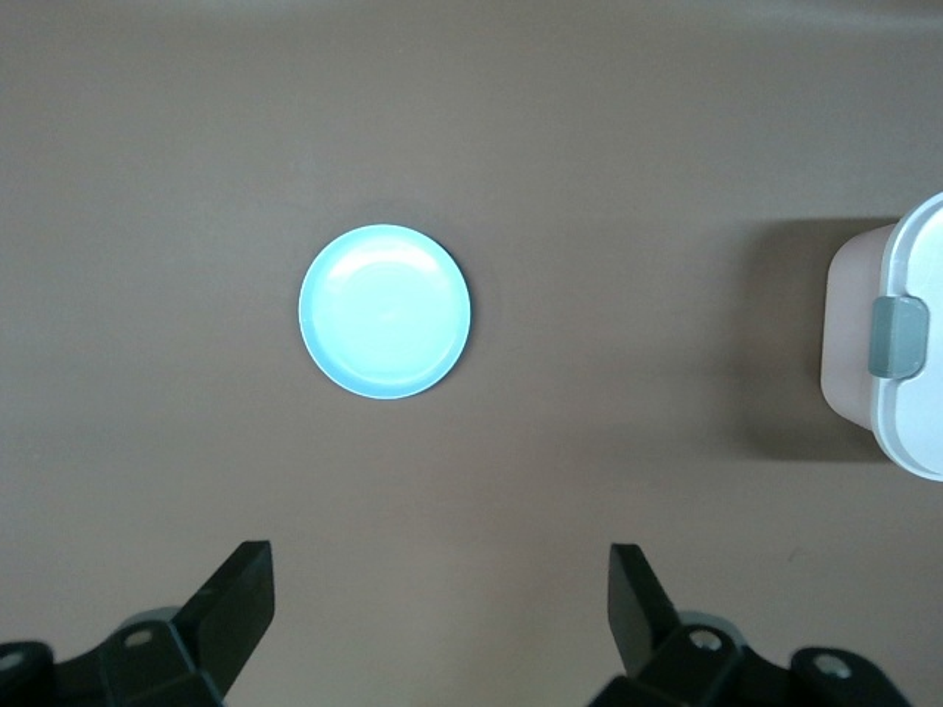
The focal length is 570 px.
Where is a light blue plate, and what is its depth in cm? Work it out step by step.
Pixel: (385, 305)
Edges: (384, 224), (384, 398)
Size in pixels = 398 − 224 = 174 px
Real size ≈ 18.6 cm
Distance from the camera = focal length × real size ÷ size in pixels = 570 × 18.6 ÷ 174 = 60.9 cm
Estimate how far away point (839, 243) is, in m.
0.59
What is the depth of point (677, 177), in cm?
59.1
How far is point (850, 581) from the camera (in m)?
0.63
